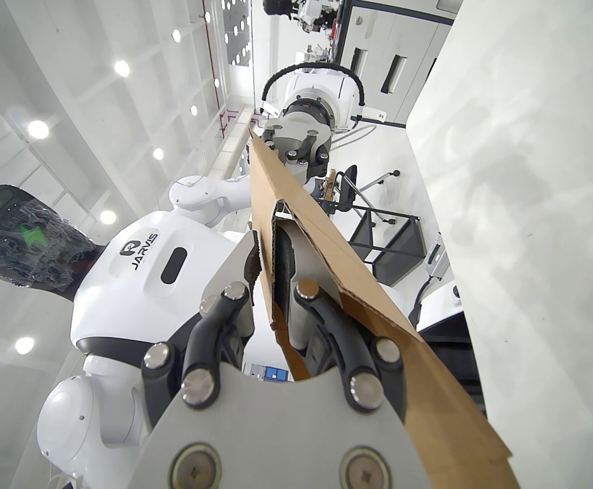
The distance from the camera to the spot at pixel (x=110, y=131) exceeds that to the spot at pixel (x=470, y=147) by 3.10 metres.
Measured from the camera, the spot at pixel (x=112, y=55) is 3.18 metres away.
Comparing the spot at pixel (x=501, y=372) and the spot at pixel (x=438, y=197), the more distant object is the spot at pixel (x=438, y=197).
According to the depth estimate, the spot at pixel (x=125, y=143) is 3.72 metres from the camera.
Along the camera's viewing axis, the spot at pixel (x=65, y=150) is 3.05 metres out.
